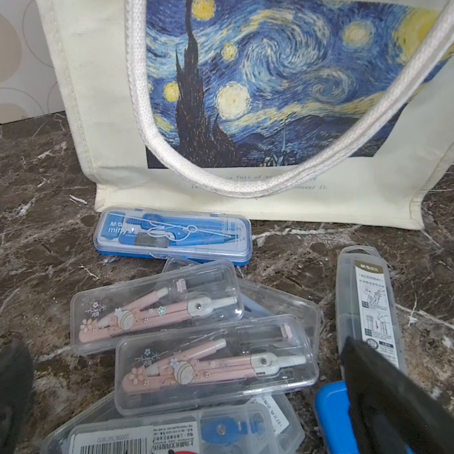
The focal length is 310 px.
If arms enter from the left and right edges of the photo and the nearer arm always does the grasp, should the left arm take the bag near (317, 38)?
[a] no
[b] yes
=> a
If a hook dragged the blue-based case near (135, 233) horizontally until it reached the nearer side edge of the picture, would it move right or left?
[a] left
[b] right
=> a
